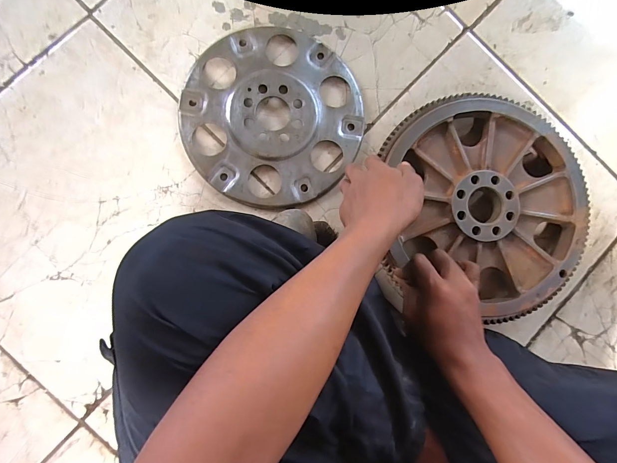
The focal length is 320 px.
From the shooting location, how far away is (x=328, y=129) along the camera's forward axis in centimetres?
47.2

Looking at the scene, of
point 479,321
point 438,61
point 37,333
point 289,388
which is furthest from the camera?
point 438,61

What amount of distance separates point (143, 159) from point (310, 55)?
28.6 centimetres

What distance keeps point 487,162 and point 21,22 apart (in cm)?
67.2

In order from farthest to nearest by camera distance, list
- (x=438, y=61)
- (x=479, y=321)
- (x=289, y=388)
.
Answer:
(x=438, y=61) > (x=479, y=321) > (x=289, y=388)

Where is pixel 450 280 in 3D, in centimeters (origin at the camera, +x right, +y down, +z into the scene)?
(15.7, 5.4, 35.7)

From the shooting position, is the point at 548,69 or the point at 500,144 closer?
the point at 500,144

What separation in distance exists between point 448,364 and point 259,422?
0.781ft

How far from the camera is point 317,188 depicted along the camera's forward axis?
0.469 meters

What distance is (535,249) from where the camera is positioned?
456 mm

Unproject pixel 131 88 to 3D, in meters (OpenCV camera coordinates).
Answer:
(-0.251, -0.202, 0.455)

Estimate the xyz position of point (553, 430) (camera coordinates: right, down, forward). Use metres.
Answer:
(0.221, 0.179, 0.293)

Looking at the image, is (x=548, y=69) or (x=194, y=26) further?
(x=548, y=69)

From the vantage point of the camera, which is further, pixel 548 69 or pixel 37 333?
pixel 548 69

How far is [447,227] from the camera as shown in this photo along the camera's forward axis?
45.0 cm

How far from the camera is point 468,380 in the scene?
1.094 ft

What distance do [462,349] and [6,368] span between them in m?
0.584

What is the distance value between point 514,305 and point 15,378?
0.688 m

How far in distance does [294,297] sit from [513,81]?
50.8cm

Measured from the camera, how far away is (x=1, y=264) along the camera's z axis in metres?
0.434

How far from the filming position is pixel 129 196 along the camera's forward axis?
455mm

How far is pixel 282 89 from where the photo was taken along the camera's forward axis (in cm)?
46.5

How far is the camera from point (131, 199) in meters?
0.455
